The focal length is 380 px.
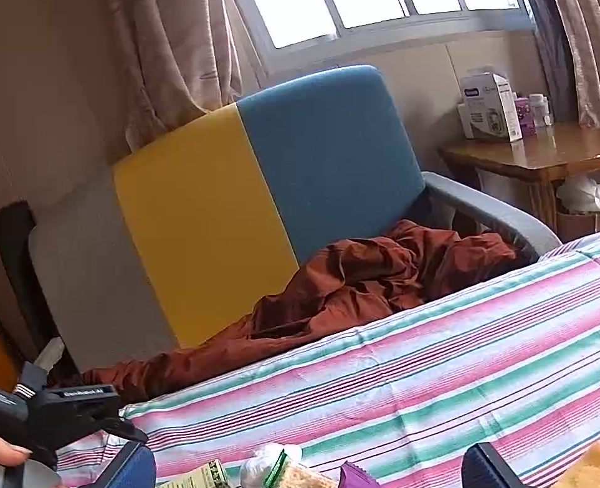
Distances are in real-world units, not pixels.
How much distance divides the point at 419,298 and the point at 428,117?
2.752 feet

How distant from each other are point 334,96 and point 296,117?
0.113m

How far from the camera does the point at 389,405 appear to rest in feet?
1.054

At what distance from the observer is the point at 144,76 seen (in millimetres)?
977

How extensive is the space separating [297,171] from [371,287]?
423 mm

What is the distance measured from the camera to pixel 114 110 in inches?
43.26

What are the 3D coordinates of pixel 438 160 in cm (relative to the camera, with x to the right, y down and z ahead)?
(46.3, -30.1, 122.9)

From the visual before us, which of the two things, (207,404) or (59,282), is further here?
(59,282)

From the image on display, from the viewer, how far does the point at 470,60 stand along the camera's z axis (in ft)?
3.817

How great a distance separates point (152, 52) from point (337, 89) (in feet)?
1.694

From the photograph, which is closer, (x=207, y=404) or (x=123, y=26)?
(x=207, y=404)

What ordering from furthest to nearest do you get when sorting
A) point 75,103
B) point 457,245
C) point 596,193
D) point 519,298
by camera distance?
point 75,103, point 596,193, point 457,245, point 519,298

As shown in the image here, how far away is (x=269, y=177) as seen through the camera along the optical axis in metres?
0.927

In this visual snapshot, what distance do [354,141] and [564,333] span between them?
709 millimetres

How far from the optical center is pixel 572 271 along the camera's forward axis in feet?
1.307

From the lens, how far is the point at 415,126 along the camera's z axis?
47.77 inches

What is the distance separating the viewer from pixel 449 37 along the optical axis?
1.146 meters

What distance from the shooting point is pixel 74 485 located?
0.333m

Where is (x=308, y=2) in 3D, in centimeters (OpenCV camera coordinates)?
(2.4, -85.9, 115.2)

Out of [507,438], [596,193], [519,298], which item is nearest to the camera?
[507,438]

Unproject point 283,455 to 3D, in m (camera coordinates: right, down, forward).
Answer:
(-0.012, 0.151, 0.245)

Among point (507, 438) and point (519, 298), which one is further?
point (519, 298)

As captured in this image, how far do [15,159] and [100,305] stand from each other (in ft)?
2.296
